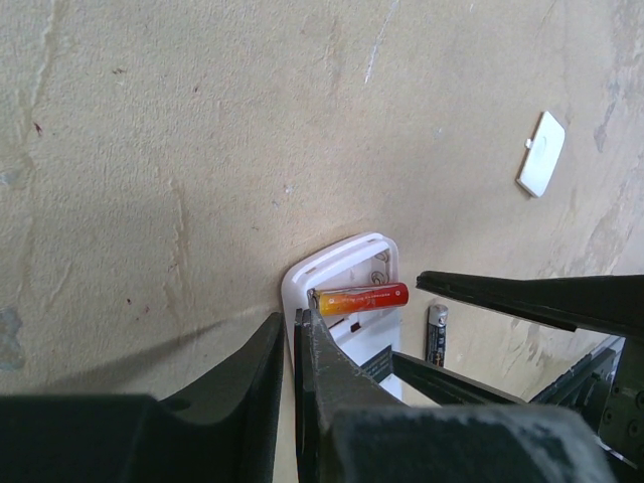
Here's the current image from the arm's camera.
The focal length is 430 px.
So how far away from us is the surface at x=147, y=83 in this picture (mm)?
Somewhere near 115 mm.

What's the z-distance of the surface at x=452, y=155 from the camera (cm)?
Depth: 21.9 cm.

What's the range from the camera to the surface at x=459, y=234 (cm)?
I'd say 24.4 cm.

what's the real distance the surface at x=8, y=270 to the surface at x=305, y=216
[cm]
My estimate is 9.4 cm.

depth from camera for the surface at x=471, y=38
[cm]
The surface at x=471, y=38 sits about 20.6 cm away.

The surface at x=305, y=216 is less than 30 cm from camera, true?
yes

